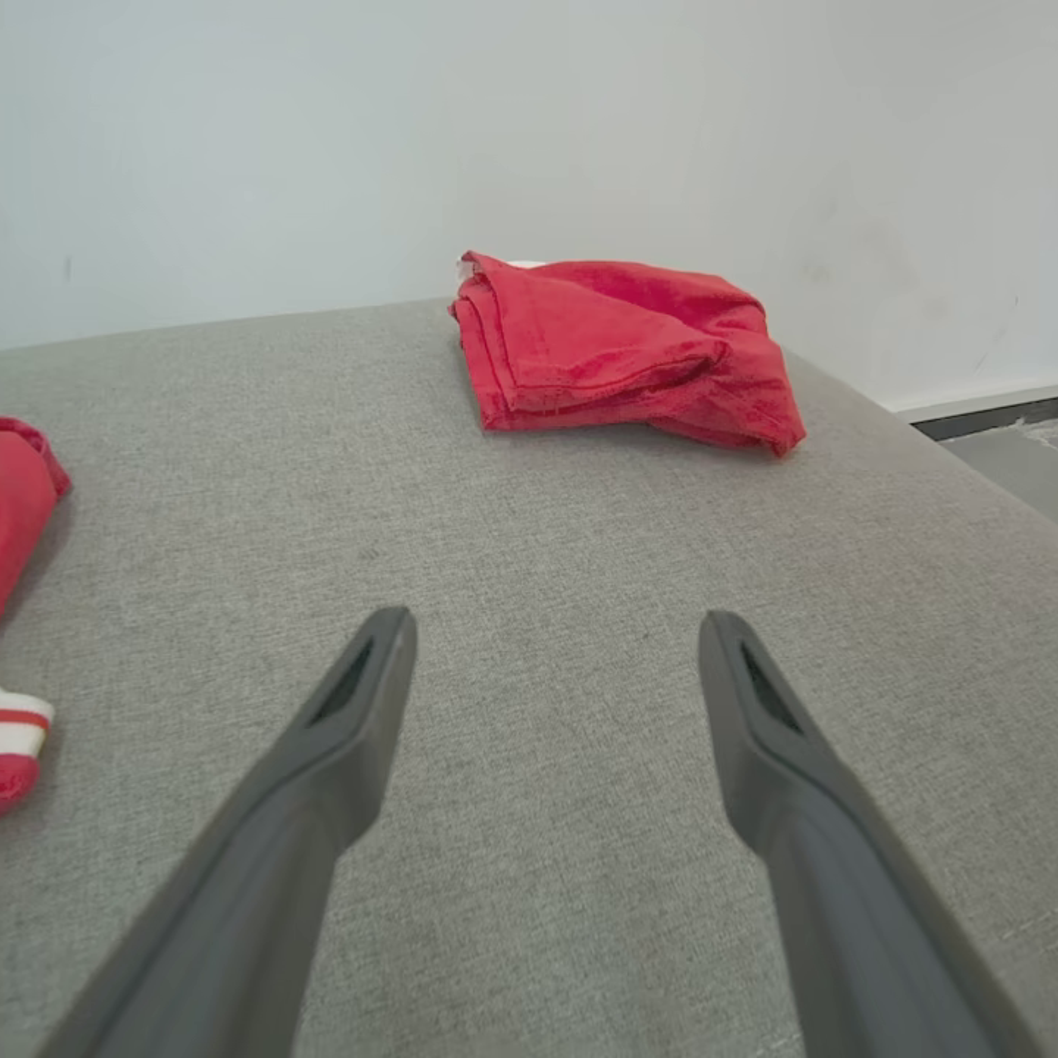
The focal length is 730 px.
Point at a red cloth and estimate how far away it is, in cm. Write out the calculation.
Pixel: (604, 340)
Endpoints: (460, 337), (784, 366)
Size in pixels = √((784 - 460)² + (366 - 337)²) = 325 px
Physical size ≈ 14.2 cm
Depth = focal length × physical size / size in pixels = 730 × 14.2 / 325 = 31.9 cm
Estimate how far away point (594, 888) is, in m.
0.177
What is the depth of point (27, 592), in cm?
23.0
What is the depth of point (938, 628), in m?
0.252
